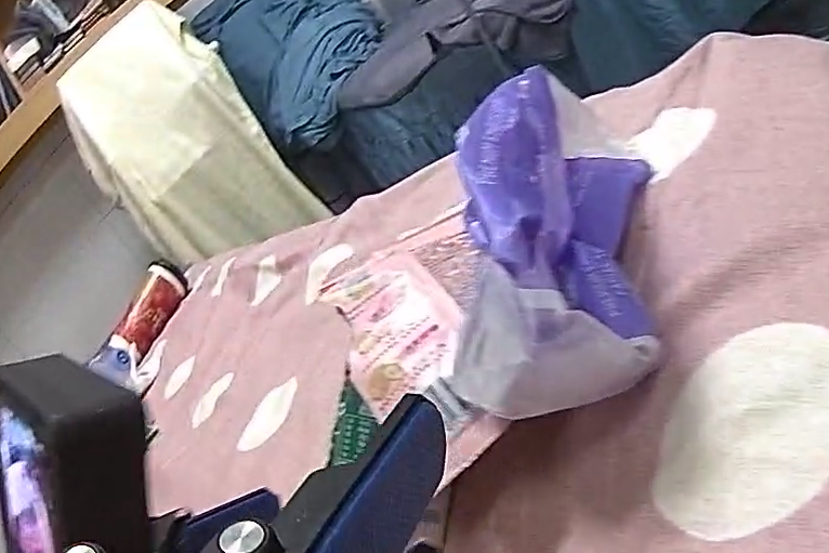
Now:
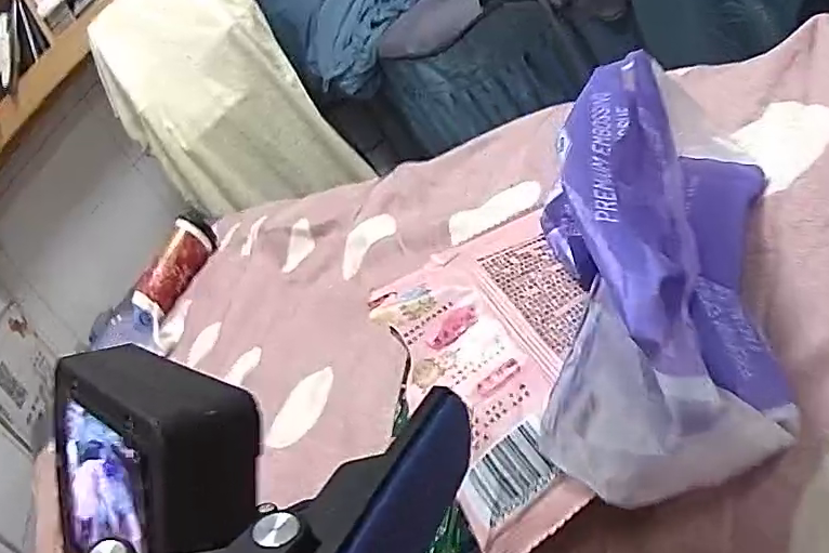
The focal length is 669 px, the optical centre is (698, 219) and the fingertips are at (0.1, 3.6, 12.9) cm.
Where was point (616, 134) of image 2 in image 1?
[505, 127]
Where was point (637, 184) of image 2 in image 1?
[524, 166]
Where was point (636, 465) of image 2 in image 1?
[513, 375]
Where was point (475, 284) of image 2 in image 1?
[407, 269]
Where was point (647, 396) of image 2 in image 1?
[518, 316]
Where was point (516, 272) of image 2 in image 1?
[441, 257]
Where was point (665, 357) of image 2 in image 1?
[521, 273]
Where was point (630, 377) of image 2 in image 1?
[507, 305]
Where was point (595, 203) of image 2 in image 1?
[480, 172]
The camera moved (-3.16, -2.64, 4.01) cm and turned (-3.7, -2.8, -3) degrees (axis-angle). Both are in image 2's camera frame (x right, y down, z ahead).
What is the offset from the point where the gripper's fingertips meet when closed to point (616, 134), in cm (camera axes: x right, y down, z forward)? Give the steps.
Match in image 1: (505, 127)
Lens distortion: too large to triangulate
Estimated depth ≈ 18.7 cm
Right of the camera = (x - centre x) * depth / focal length = (616 - 698) * 18.7 / 669 = -2.3 cm
Down from the camera = (y - centre y) * depth / focal length = (134 - 219) * 18.7 / 669 = -2.4 cm
Offset = (right, down, depth) - fingertips = (-2.3, -2.4, 18.7) - (0.1, 3.6, 12.9) = (-2.4, -6.0, 5.8) cm
Between the fingers? no
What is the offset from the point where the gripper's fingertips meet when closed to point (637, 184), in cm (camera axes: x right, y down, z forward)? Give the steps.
Match in image 1: (524, 166)
Lens distortion: too large to triangulate
Estimated depth ≈ 17.4 cm
Right of the camera = (x - centre x) * depth / focal length = (637 - 698) * 17.4 / 669 = -1.6 cm
Down from the camera = (y - centre y) * depth / focal length = (184 - 219) * 17.4 / 669 = -0.9 cm
Offset = (right, down, depth) - fingertips = (-1.6, -0.9, 17.4) - (0.1, 3.6, 12.9) = (-1.7, -4.5, 4.5) cm
Between the fingers? no
